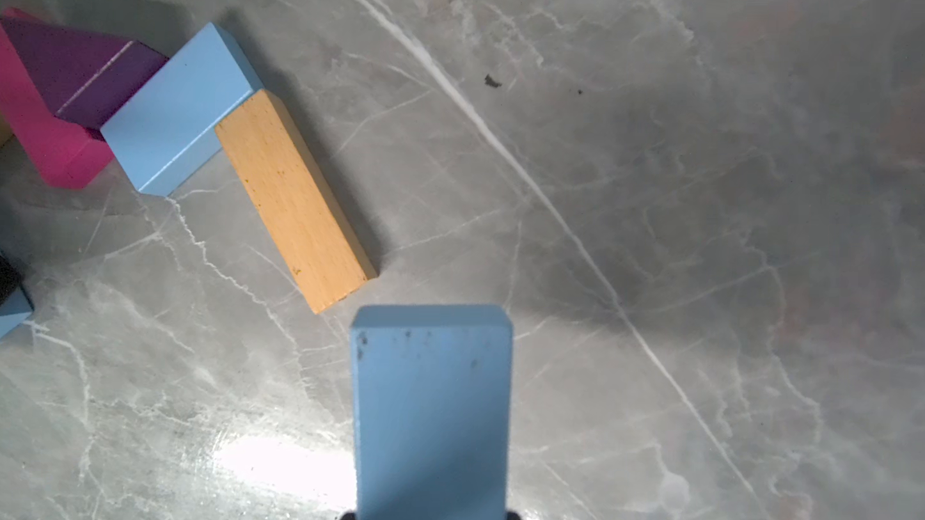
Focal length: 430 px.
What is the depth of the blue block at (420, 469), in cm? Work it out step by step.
Actual size: about 2.8 cm
Opposite edges: (356, 469), (506, 469)
Size in pixels = 506 - 356 = 150 px
Depth = focal length * actual size / size in pixels = 430 * 2.8 / 150 = 8.0 cm
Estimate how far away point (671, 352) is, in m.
0.153
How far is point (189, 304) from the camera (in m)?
0.184
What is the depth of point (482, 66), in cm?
15.5
